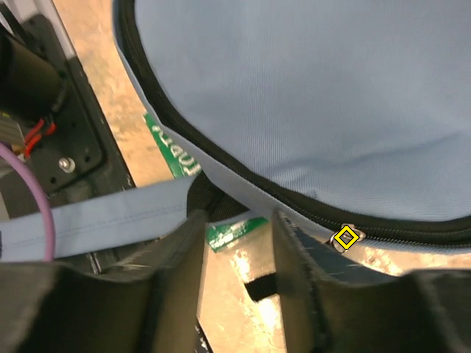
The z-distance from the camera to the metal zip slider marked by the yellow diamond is 0.135 m.
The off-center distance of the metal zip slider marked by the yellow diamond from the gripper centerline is 0.051 m right.
